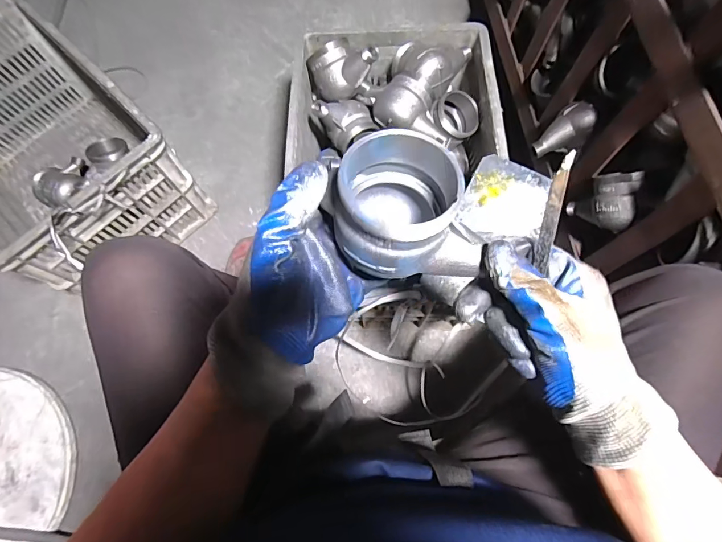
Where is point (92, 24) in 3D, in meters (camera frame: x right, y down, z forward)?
(-0.655, -0.602, 1.003)

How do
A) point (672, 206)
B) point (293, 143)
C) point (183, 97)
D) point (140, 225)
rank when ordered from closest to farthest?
point (672, 206)
point (293, 143)
point (140, 225)
point (183, 97)

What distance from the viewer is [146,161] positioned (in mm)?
640

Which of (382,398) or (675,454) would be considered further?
(382,398)

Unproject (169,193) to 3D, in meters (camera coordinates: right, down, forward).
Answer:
(-0.342, -0.138, 0.736)

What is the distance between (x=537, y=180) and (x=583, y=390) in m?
0.41

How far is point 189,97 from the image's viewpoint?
947mm

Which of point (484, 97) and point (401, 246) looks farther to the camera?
point (484, 97)

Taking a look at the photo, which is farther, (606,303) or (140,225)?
(140,225)

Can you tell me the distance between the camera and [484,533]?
210mm

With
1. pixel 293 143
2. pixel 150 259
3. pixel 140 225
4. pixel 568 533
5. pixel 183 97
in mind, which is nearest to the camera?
pixel 568 533

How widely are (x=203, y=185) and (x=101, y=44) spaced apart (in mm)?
460

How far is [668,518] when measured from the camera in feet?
0.80

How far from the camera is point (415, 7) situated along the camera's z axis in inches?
39.60

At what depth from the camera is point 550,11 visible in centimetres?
66.8

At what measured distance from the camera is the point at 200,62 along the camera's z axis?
983 millimetres

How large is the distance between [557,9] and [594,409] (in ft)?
2.17

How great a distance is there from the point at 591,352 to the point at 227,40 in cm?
107.7

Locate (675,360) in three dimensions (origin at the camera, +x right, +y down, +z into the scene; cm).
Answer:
(27.2, 7.7, 35.5)

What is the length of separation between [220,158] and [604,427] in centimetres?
87.5

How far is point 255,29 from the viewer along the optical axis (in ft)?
3.30

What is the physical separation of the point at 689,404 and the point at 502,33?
77.1 cm

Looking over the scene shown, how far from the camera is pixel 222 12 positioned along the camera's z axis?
1023 mm
